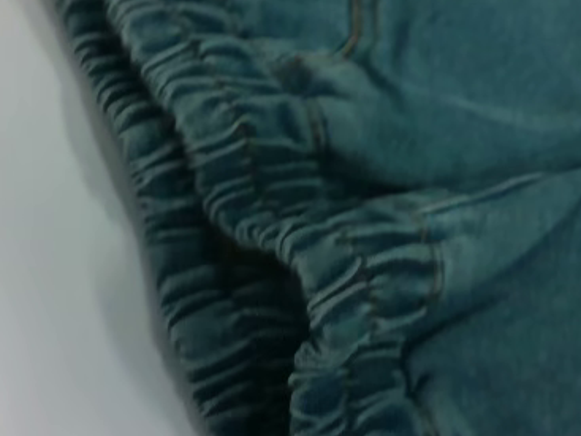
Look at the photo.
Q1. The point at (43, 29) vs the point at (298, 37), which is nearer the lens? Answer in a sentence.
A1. Looking at the point at (43, 29) and the point at (298, 37), the camera sits closer to the point at (43, 29).

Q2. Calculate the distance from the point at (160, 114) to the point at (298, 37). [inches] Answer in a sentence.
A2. Measured point to point, the point at (160, 114) and the point at (298, 37) are 2.6 inches apart.

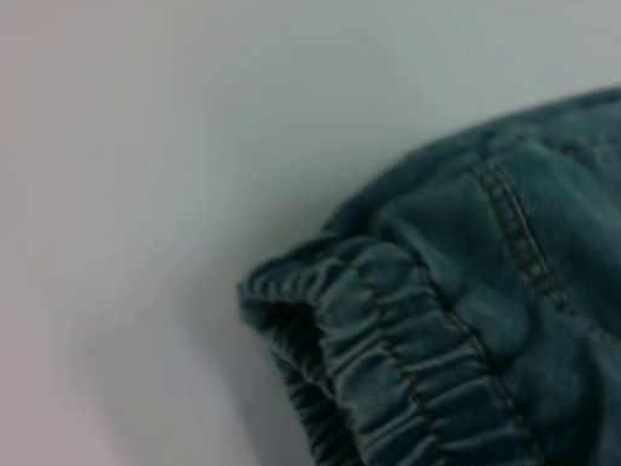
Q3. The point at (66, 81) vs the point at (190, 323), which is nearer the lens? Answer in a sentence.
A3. Looking at the point at (66, 81) and the point at (190, 323), the camera sits closer to the point at (190, 323).

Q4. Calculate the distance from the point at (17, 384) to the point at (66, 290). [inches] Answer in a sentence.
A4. Measured point to point, the point at (17, 384) and the point at (66, 290) are 1.3 inches apart.

